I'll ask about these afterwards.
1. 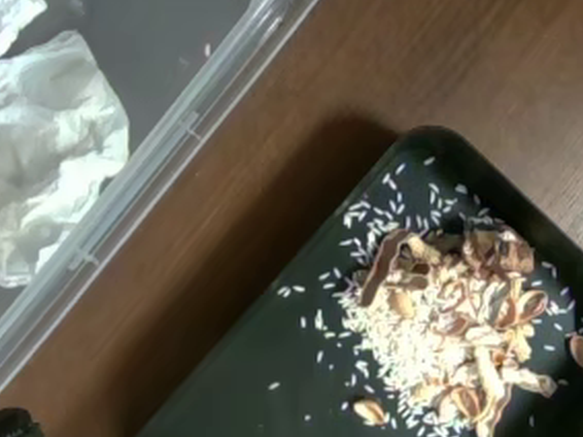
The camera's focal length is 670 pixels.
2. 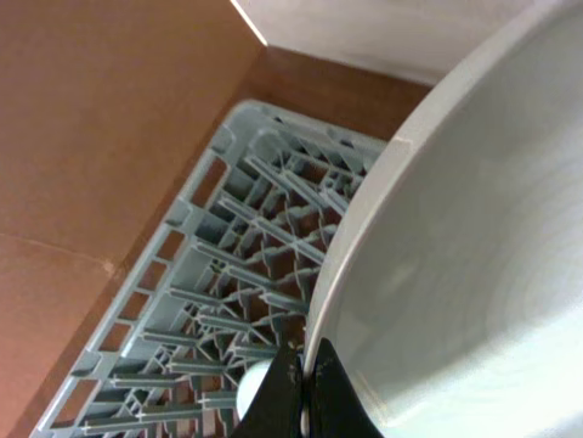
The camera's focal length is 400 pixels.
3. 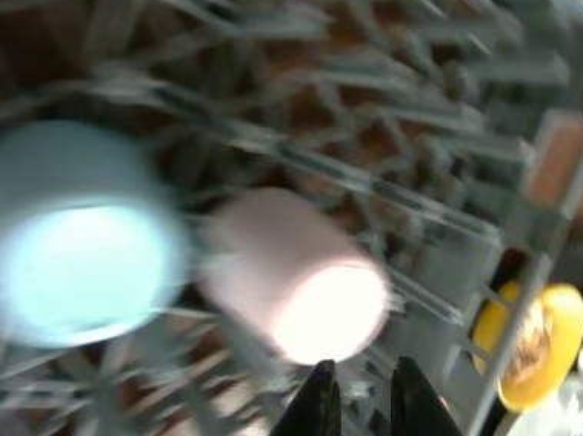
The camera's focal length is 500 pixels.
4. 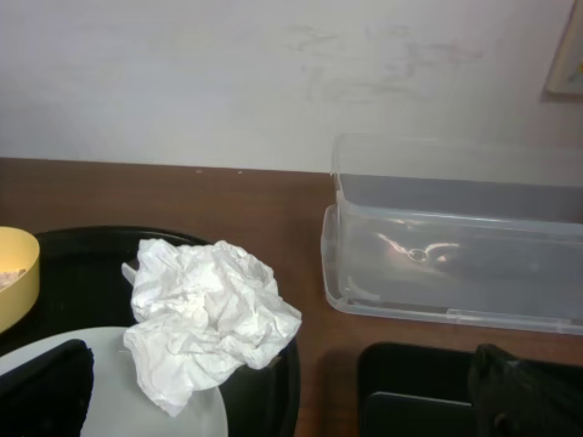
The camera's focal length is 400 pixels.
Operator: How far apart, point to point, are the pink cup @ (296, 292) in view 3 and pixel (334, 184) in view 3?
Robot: Around 124 millimeters.
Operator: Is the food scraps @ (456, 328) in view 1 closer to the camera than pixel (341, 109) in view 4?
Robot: Yes.
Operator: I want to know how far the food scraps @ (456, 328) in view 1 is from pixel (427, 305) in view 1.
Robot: Around 21 millimeters.
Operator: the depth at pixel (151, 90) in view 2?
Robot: Around 550 millimeters.
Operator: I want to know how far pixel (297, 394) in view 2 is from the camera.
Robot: Around 68 millimeters.
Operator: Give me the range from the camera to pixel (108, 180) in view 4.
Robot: Around 572 millimeters.
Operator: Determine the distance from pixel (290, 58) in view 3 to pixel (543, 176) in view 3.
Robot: Around 282 millimeters.
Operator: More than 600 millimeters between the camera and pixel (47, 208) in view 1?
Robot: No.
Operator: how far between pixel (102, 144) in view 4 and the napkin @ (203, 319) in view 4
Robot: Around 455 millimeters.
